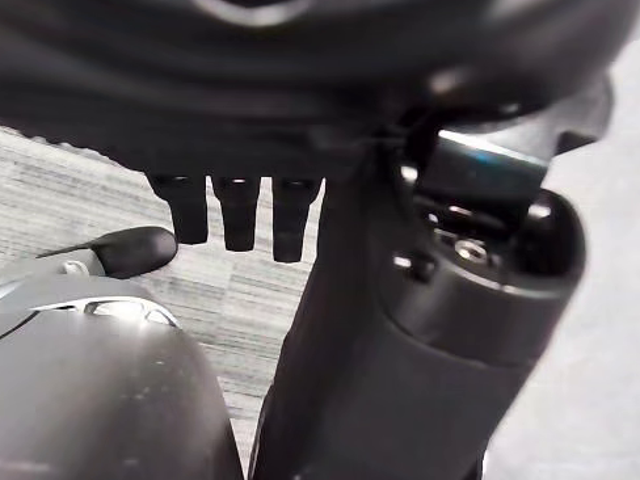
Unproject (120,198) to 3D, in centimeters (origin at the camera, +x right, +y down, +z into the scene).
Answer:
(-31.4, -6.5, 60.3)

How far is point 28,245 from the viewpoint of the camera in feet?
1.823

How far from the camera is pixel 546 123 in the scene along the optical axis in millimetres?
53

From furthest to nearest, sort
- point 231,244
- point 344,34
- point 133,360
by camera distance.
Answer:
point 231,244
point 133,360
point 344,34

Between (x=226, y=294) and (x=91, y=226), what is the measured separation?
0.788 ft

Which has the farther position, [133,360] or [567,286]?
[133,360]

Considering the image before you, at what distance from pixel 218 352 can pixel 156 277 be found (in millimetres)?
169

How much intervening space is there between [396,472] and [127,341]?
0.078 meters

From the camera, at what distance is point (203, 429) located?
81mm

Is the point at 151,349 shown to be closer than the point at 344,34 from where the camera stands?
No

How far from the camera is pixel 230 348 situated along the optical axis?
27.03 inches

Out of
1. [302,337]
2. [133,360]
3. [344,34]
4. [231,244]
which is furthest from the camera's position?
[231,244]

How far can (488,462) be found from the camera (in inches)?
33.21

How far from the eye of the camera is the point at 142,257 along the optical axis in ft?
1.576

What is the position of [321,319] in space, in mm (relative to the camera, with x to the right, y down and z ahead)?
(0, 13, 66)

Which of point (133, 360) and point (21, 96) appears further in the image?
point (133, 360)

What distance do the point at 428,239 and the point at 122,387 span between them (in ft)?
0.234

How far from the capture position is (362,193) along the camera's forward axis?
0.061 meters

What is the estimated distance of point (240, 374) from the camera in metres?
0.698

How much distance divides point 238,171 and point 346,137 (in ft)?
0.077

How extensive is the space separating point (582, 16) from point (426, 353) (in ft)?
0.137

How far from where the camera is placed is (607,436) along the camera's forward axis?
26.02 inches

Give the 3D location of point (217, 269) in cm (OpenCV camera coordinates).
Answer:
(-17.8, 5.1, 67.4)
